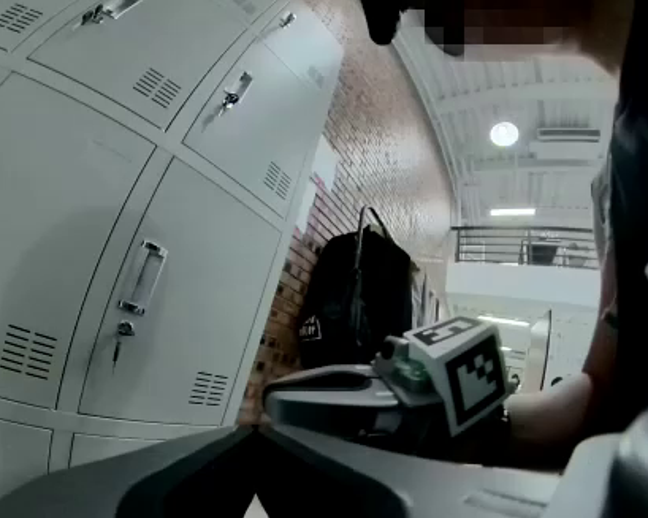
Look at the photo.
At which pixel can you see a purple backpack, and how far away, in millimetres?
I can't find the purple backpack in this picture.
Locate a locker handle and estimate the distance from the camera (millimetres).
(143,281), 274 millimetres
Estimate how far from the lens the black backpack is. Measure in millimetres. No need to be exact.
The camera sees the black backpack at a depth of 1220 millimetres.
